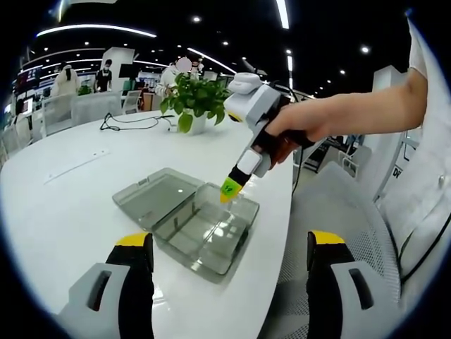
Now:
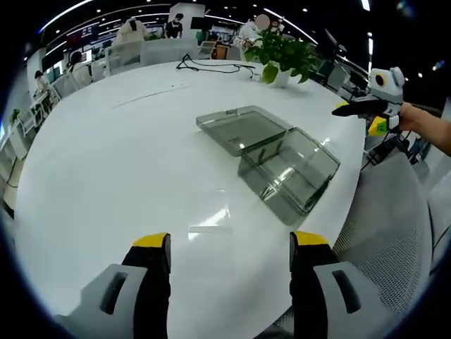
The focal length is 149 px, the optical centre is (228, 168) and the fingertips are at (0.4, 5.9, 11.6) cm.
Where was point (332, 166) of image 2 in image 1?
[252, 209]
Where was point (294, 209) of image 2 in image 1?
[212, 274]
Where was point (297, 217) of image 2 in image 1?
[221, 276]
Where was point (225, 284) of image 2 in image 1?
out of view
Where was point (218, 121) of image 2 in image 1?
[131, 196]
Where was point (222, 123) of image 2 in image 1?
[135, 196]
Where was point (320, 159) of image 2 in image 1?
[238, 207]
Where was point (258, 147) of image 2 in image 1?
[168, 218]
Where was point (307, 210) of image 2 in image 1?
[226, 270]
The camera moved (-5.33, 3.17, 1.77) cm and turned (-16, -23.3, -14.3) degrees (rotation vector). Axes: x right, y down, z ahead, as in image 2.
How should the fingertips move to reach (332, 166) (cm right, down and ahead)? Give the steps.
In image 1: (252, 209)
Lens distortion: too large to triangulate
Estimated depth ≈ 22.5 cm
Right of the camera ≈ 19.0 cm
Down from the camera ≈ -0.4 cm
From the fingertips = (right, down, depth) − fingertips = (19.0, -0.4, 22.5) − (0.4, 5.9, 11.6) = (18.6, -6.3, 10.9) cm
Would closing now pinch that exact spot? no
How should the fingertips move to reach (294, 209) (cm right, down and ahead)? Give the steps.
In image 1: (212, 274)
Lens distortion: too large to triangulate
Estimated depth ≈ 15.1 cm
Right of the camera ≈ 7.4 cm
Down from the camera ≈ 4.6 cm
From the fingertips = (right, down, depth) − fingertips = (7.4, 4.6, 15.1) − (0.4, 5.9, 11.6) = (7.0, -1.3, 3.5) cm
Would closing now pinch that exact spot? no
